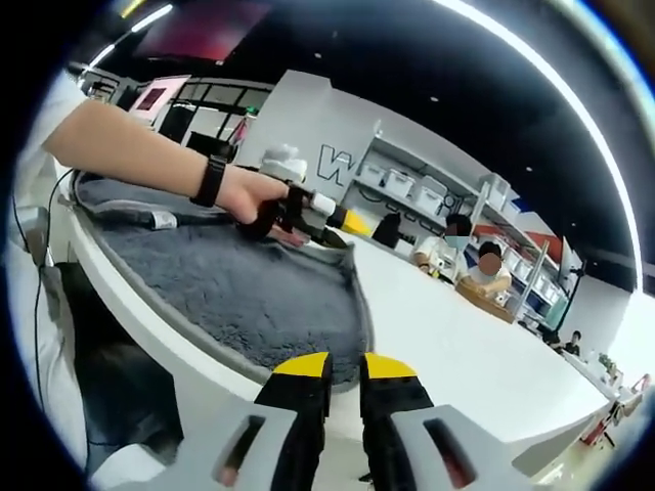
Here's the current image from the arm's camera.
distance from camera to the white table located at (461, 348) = 25.8 cm
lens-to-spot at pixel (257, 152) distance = 253.8 cm
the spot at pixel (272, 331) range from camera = 14.0 cm
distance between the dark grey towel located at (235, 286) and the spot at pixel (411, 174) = 289.5 cm
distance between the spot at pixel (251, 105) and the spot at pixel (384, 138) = 269.6 cm
